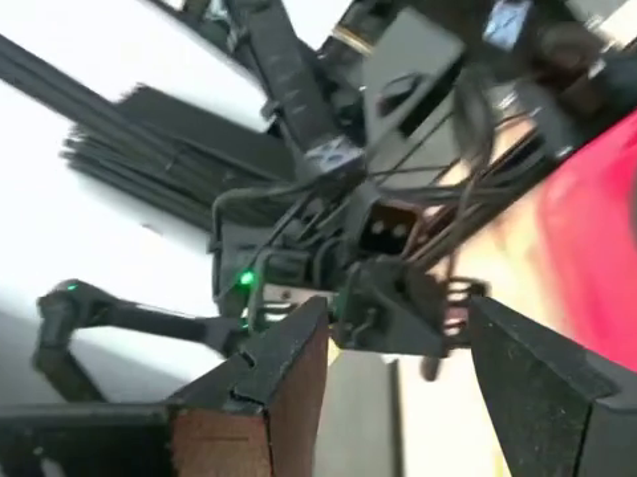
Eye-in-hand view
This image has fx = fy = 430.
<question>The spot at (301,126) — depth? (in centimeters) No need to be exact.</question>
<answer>Approx. 36 cm.</answer>
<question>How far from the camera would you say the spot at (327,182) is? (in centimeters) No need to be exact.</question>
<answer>Approx. 36 cm.</answer>
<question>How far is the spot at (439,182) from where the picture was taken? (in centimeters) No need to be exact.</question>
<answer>Approx. 70 cm.</answer>
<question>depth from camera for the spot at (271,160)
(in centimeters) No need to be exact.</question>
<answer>Approx. 314 cm.</answer>
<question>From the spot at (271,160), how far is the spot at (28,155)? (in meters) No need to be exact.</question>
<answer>Approx. 1.45 m.</answer>
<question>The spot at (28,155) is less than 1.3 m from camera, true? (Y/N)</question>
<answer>N.</answer>
